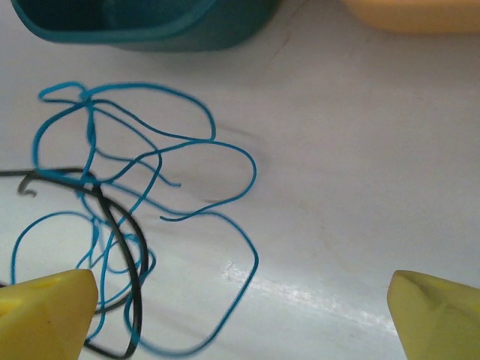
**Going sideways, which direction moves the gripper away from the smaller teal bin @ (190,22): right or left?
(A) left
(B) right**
(B) right

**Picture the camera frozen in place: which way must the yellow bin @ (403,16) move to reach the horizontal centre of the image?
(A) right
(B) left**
(B) left

